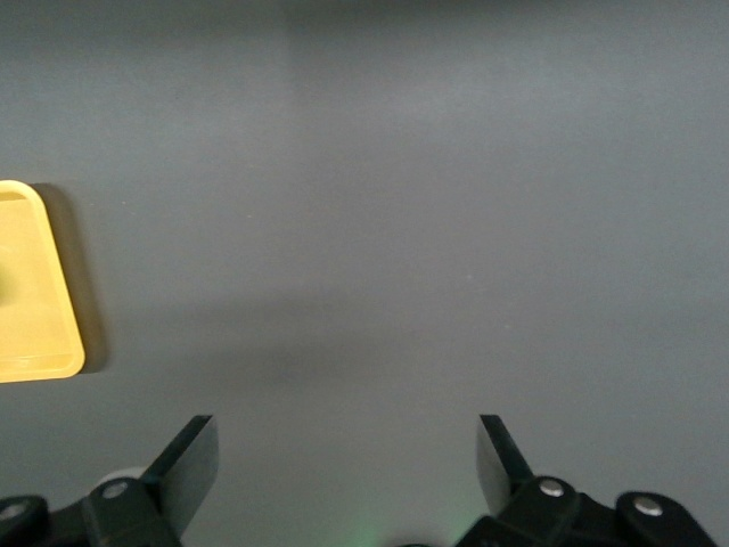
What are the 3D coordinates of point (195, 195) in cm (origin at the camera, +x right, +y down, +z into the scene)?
(-21.8, -10.1, 55.7)

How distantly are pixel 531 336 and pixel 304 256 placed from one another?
0.319m

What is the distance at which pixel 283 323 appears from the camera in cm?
59.6

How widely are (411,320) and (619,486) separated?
401 mm

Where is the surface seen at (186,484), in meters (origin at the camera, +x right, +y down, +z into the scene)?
(-0.052, 0.060, 0.126)

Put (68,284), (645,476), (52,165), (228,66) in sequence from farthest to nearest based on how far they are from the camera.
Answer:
(645,476), (68,284), (52,165), (228,66)

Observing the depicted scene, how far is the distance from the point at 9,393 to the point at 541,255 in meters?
0.773

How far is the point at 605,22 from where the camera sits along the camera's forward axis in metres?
0.494

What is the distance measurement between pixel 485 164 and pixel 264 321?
350 millimetres

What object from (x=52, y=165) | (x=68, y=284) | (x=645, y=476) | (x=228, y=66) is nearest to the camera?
(x=228, y=66)

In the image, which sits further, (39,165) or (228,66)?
(39,165)

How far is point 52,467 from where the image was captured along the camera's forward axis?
0.665 meters

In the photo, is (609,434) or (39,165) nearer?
(39,165)

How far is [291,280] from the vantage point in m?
0.581

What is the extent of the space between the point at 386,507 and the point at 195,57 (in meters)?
0.668

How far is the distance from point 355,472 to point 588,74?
1.996ft

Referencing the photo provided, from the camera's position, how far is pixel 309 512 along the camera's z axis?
66.9cm

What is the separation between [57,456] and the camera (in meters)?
0.660

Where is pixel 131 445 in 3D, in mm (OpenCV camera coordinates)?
(-351, 253, 650)

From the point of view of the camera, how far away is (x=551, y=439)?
62.5 cm

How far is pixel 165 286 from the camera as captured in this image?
1.930 ft

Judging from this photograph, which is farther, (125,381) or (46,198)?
(125,381)

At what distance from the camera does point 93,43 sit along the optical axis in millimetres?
517
